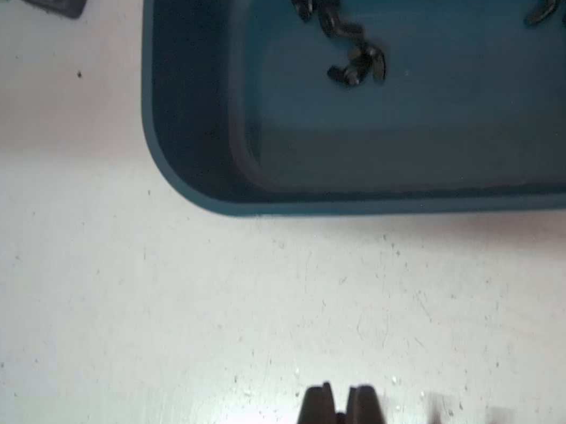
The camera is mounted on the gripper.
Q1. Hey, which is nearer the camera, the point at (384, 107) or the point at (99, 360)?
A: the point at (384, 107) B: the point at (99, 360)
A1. A

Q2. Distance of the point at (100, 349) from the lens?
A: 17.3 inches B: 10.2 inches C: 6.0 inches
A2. B

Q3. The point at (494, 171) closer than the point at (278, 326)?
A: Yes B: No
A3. A

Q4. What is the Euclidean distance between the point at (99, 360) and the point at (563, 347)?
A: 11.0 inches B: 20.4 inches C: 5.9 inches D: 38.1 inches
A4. A

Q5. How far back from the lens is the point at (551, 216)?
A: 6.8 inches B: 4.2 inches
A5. A

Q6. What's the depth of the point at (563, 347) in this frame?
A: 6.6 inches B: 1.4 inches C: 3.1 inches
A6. A

